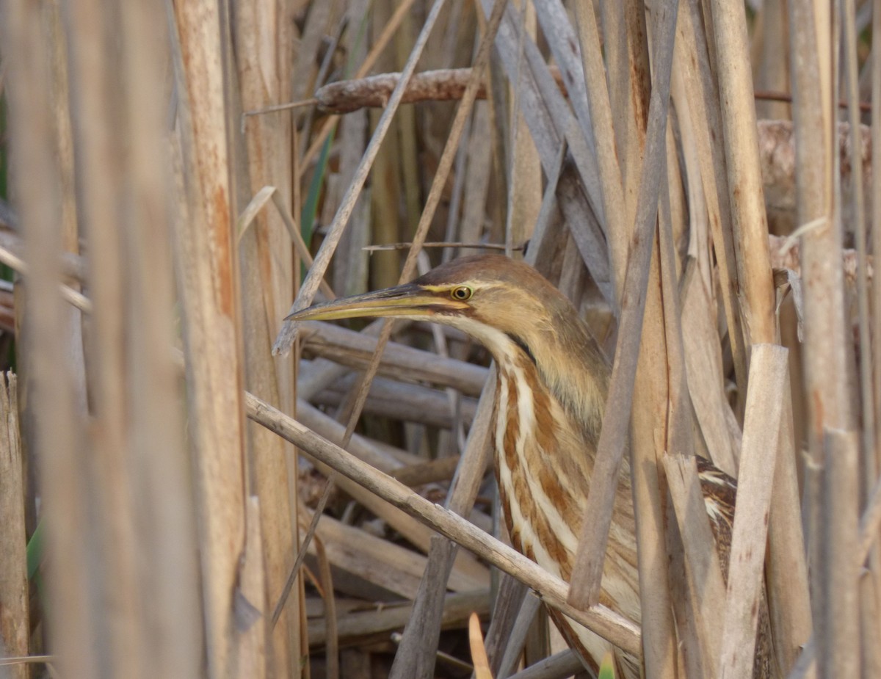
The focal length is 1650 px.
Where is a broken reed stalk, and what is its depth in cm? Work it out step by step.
Location: (446, 525)
Edges: (245, 398), (639, 644)
Size in the image = sqrt((639 - 245)**2 + (644 - 398)**2) = 464 px
True size ~ 24.0 cm
Distance from the camera = focal length * true size / size in the image = 1650 * 24.0 / 464 = 85.3 cm
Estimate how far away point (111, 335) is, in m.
0.64
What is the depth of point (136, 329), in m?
0.64
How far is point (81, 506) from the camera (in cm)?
65.5
